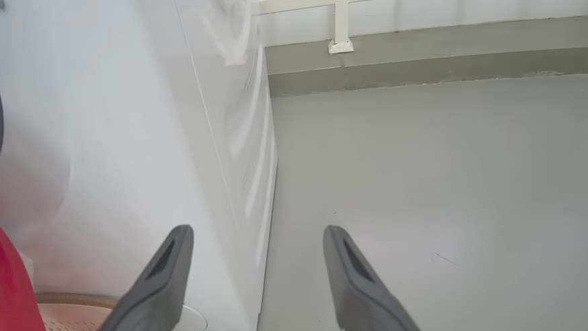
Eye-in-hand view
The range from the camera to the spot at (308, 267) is 51.6 cm.
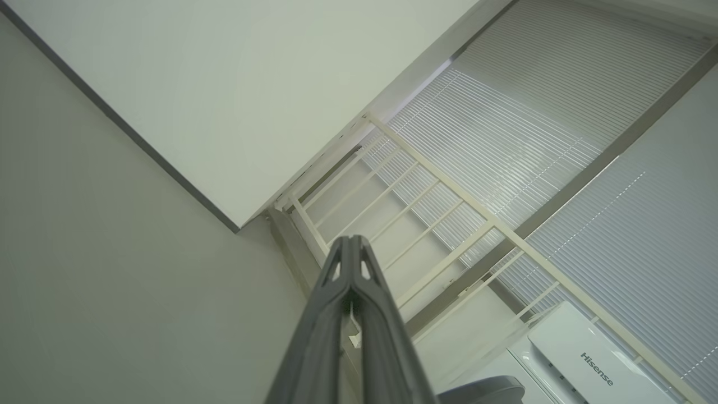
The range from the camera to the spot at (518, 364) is 42.6 cm.
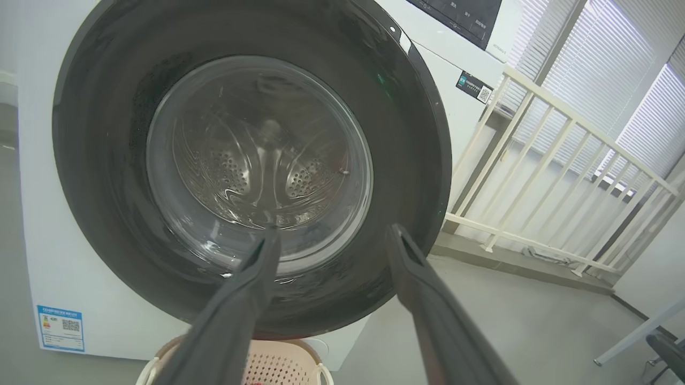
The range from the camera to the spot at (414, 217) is 34.9 cm.
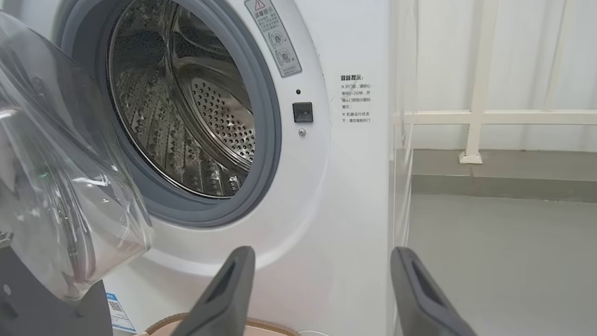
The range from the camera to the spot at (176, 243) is 54.6 cm.
